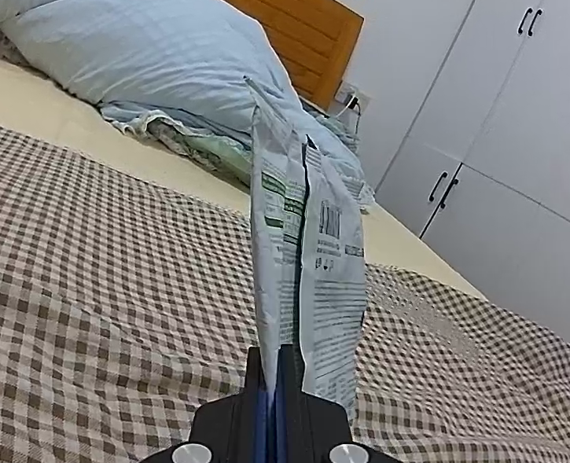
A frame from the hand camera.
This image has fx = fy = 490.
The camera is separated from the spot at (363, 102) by 1956 millimeters.
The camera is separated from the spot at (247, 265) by 489 millimeters.
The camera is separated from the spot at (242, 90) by 863 millimeters.
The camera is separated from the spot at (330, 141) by 1032 millimeters.
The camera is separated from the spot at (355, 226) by 155 millimeters.
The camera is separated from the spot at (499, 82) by 1661 millimeters.
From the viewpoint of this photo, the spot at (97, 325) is 261 millimeters away.
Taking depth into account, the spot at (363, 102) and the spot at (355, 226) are 1904 millimeters apart.
